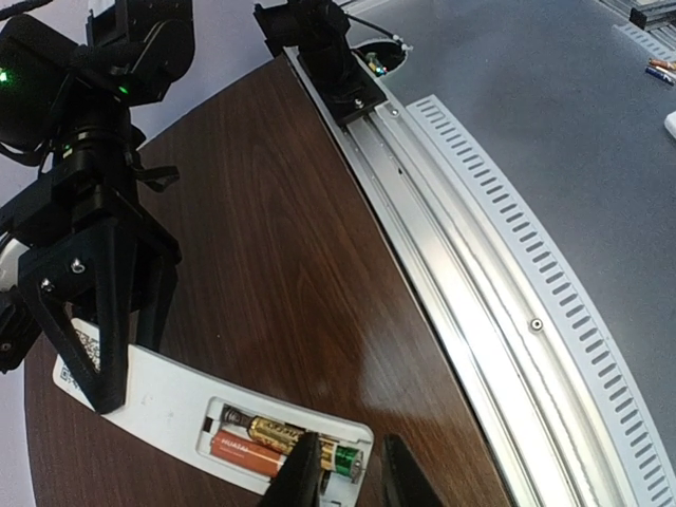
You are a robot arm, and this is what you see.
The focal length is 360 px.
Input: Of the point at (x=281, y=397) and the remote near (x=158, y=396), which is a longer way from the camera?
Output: the point at (x=281, y=397)
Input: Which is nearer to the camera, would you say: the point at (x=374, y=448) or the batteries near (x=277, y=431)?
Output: the batteries near (x=277, y=431)
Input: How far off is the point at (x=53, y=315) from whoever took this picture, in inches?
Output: 4.7 in
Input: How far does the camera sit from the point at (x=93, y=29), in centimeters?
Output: 16.9 cm
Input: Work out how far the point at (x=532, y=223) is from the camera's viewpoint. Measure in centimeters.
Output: 28.7 cm
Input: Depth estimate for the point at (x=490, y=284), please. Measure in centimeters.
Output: 28.2 cm
